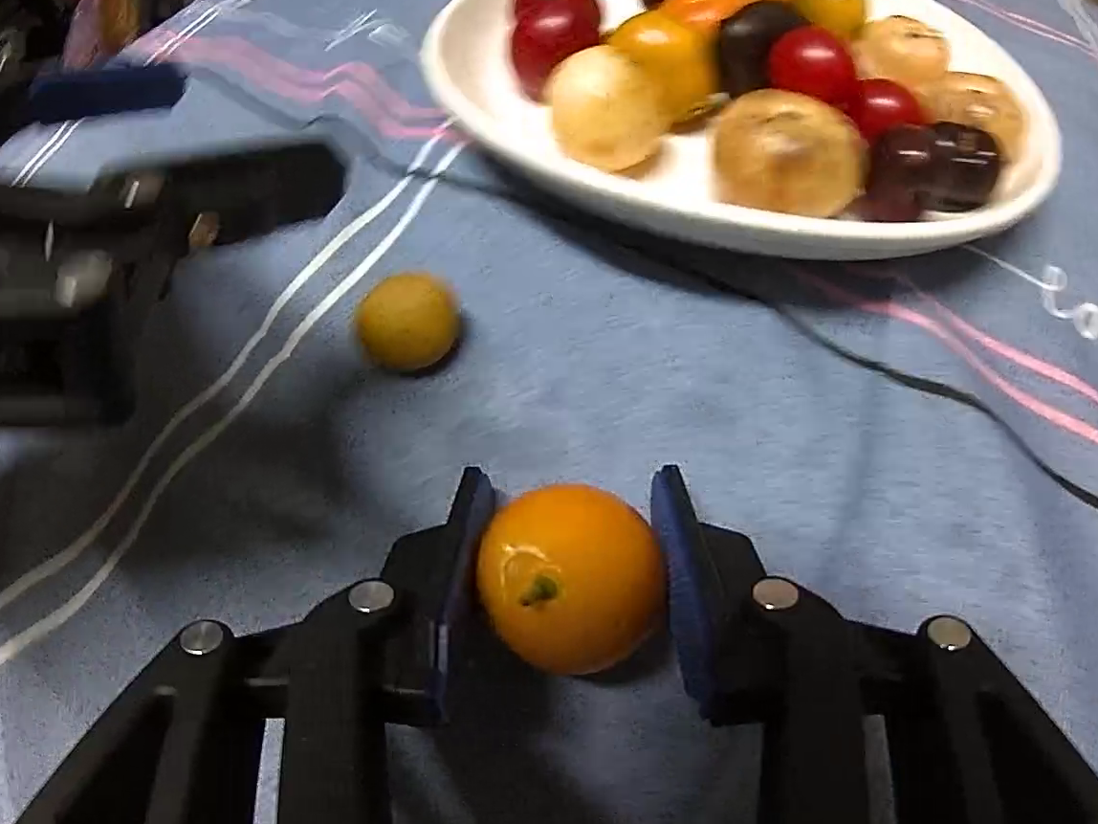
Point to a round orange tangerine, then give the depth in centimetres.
572,577, 8 centimetres
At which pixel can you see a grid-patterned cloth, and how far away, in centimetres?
no grid-patterned cloth in view
